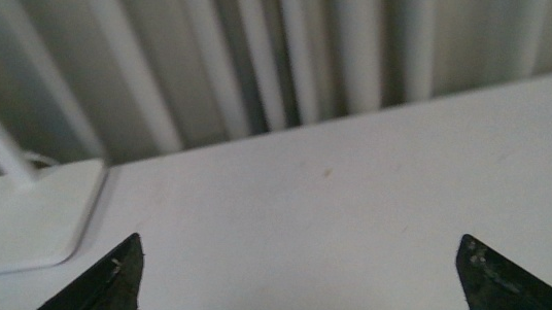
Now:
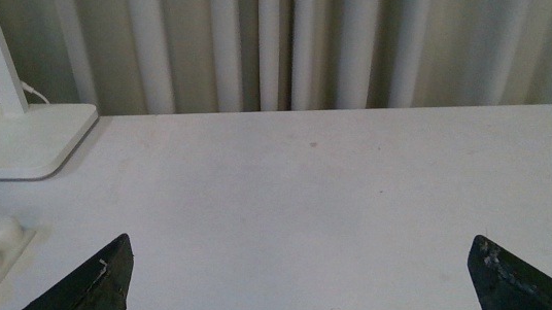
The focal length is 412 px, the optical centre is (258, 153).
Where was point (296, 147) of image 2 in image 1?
[310, 178]
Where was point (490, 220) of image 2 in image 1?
[531, 253]
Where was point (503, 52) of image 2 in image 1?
[529, 19]
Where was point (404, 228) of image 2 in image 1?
[434, 277]
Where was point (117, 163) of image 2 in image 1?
[132, 228]
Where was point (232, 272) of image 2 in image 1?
out of view
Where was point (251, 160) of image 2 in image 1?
[265, 203]
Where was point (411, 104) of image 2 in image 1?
[430, 94]
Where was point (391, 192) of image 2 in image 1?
[417, 226]
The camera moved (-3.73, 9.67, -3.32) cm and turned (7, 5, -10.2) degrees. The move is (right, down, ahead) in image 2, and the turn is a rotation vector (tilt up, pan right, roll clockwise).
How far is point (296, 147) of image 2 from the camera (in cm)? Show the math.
Match in image 1: (310, 178)
Lens distortion: small
Corrected for the turn = (310, 178) rotated by (-7, -5, 10.2) degrees = (265, 234)
Parallax in y = 234 - 147 = 87 px
Pixels from centre = 234 - 153 = 81 px
Depth = (focal length * move down - pixels from centre * move ahead) / parallax = (412 * 9.67 - 81 * (-3.32)) / 87 = (3984.04 - (-268.92)) / 87 = 4252.96 / 87 = 48.9 cm
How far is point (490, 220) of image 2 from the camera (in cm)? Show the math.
Match in image 1: (531, 253)
Lens distortion: small
Corrected for the turn = (531, 253) rotated by (-7, -5, 10.2) degrees = (467, 346)
Parallax in y = 346 - 220 = 126 px
Pixels from centre = 346 - 153 = 193 px
Depth = (focal length * move down - pixels from centre * move ahead) / parallax = (412 * 9.67 - 193 * (-3.32)) / 126 = (3984.04 - (-640.76)) / 126 = 4624.8 / 126 = 36.7 cm
